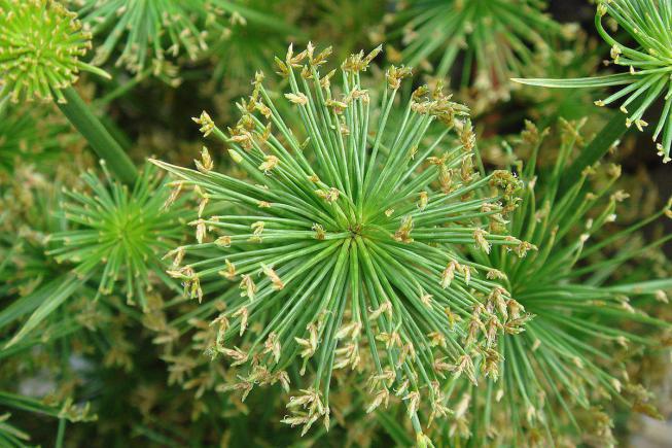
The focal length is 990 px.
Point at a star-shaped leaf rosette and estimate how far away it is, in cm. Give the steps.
Pixel: (349, 240)
Opposite edges: (287, 55), (420, 435)
Size in the image = √((420 - 287)² + (435 - 55)²) = 403 px
True size ≈ 14.0 cm
Depth = focal length × true size / size in the image = 990 × 14.0 / 403 = 34.4 cm
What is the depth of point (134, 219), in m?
0.40
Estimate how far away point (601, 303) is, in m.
0.39
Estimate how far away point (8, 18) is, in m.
0.36
